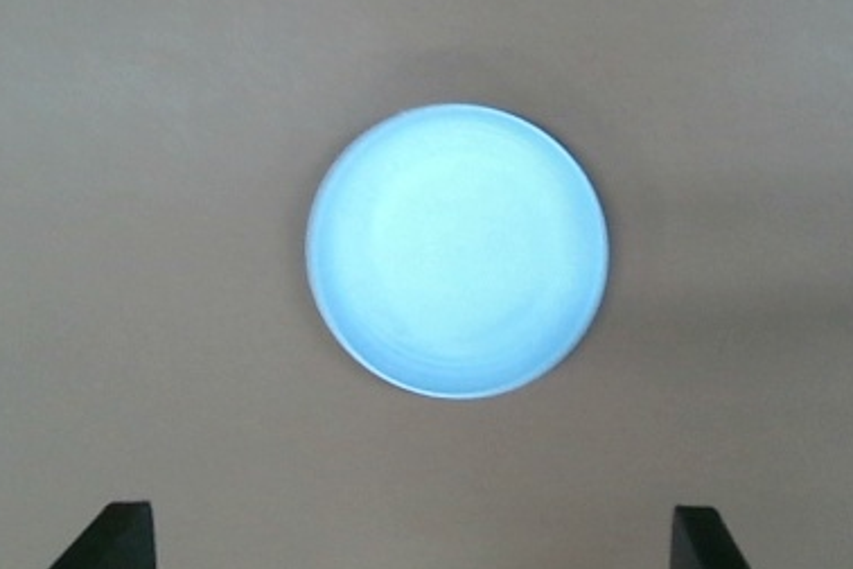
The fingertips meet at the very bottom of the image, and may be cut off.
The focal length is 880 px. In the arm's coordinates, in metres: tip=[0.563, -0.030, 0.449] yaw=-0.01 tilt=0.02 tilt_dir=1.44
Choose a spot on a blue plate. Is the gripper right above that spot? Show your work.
Blue plate: at (456, 251)
Spot straight below the gripper: (452, 270)
Offset right in the picture ≈ 0.003 m
Offset up in the picture ≈ 0.014 m
Picture right, in the arm's axes = (cos(yaw), sin(yaw)) = (cos(-0.01), sin(-0.01)) = (1.000, -0.010)
Picture up, in the arm's axes = (-sin(yaw), cos(yaw)) = (0.010, 1.000)
Move = offset right × picture right + offset up × picture up = 0.003 × (1.000, -0.010) + 0.014 × (0.010, 1.000) = (0.003, 0.014) m
Target = tip + move = (0.563, -0.030) + (0.003, 0.014) = (0.566, -0.016) m
Length of the move = √(0.003² + 0.014²) = 0.014 m
Lined up (within 0.02 m)? 0.014 < 0.02, so yes
